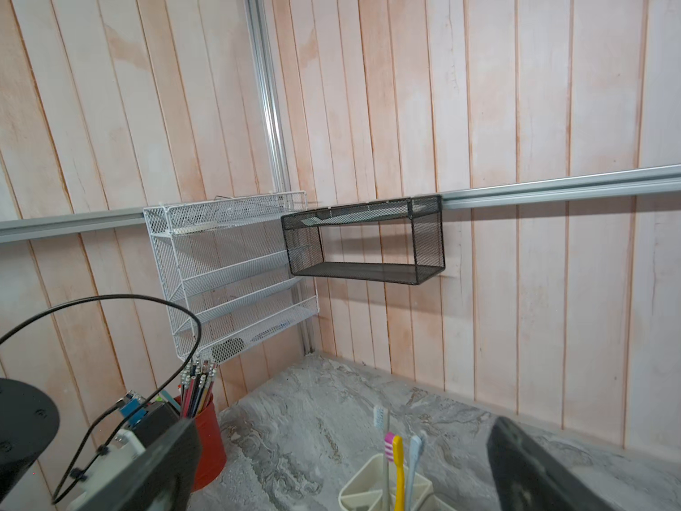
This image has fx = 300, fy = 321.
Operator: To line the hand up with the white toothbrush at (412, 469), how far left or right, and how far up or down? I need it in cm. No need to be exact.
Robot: Right 6 cm, then down 20 cm
